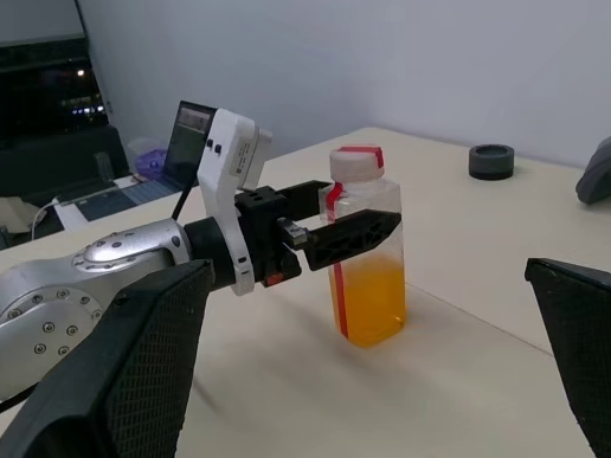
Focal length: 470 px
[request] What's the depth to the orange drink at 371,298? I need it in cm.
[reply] 36.3 cm
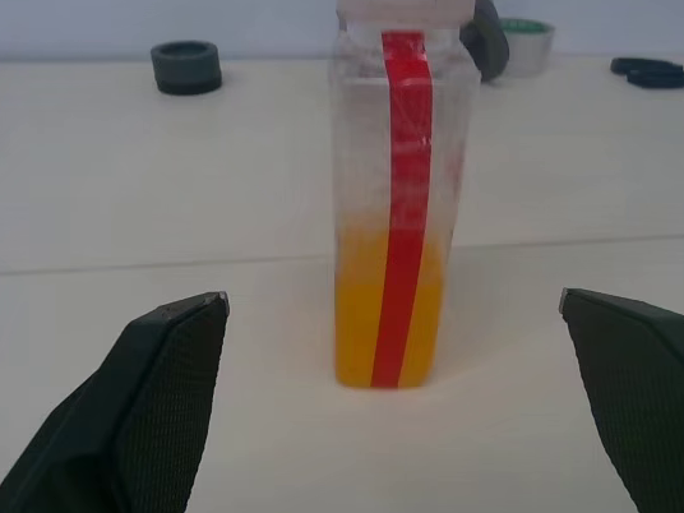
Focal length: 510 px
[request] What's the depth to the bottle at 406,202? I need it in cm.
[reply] 16.4 cm
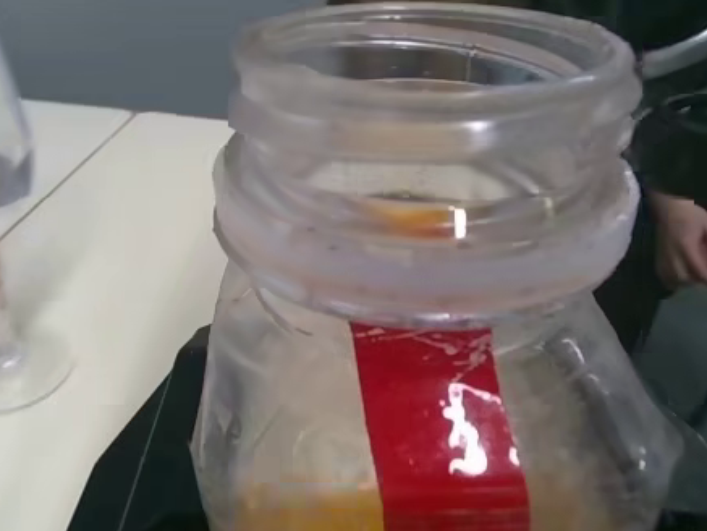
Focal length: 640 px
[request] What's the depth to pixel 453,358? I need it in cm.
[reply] 6.3 cm
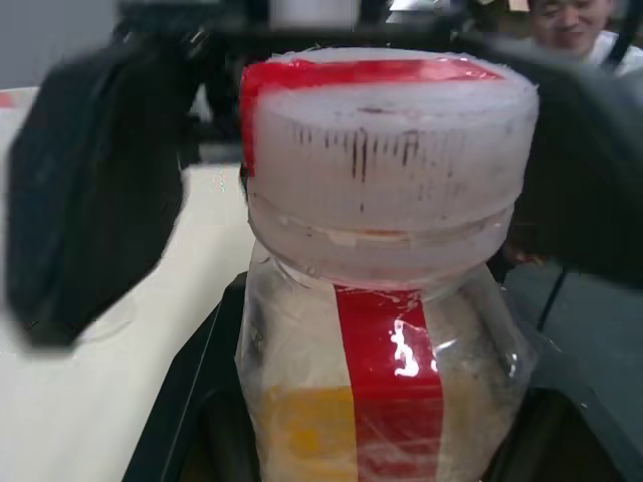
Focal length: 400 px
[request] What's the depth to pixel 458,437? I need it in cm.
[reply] 6.0 cm
